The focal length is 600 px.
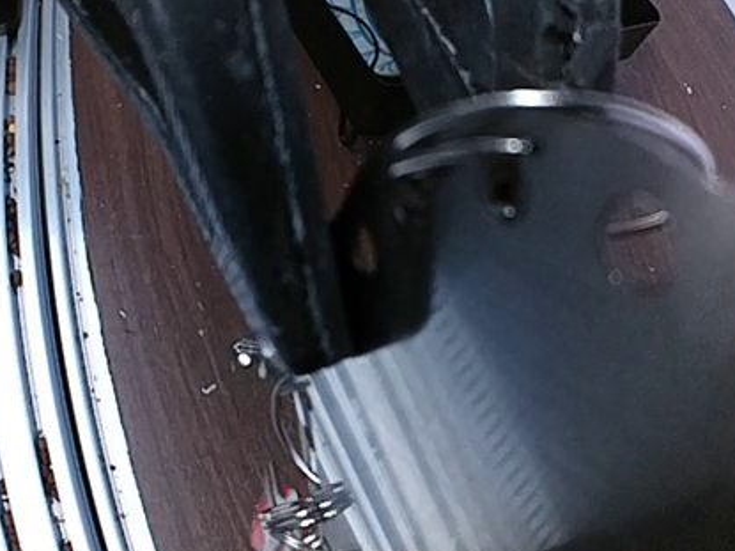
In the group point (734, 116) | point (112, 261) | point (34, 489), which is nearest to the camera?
point (34, 489)

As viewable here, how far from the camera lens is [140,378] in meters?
0.309

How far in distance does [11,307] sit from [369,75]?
0.791 feet

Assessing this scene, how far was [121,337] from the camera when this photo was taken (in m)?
0.314

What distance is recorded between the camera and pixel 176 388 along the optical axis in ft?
1.025

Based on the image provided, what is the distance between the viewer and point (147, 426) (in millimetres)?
302

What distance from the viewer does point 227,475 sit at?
0.995ft

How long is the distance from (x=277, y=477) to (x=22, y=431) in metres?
0.143

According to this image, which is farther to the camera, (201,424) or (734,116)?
(734,116)

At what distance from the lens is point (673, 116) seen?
18.95 inches

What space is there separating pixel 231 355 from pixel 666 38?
0.508 m

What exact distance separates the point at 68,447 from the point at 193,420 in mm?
72

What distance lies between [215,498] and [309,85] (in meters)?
0.269

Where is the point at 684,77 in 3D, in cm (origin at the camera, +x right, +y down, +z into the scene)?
(30.6, -19.4, 50.7)

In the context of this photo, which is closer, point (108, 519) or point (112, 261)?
point (108, 519)

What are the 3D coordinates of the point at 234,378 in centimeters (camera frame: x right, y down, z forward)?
(-7.3, 5.6, 32.2)

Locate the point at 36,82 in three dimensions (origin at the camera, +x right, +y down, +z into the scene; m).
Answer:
(-0.224, -0.129, 0.350)

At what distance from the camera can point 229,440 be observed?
31.0 cm

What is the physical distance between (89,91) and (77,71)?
21 mm

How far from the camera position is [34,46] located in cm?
35.9

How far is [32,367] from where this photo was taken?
11.64 inches

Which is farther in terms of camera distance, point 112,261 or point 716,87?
point 716,87

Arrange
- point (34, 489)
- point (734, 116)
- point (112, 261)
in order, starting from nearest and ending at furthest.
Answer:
point (34, 489)
point (112, 261)
point (734, 116)
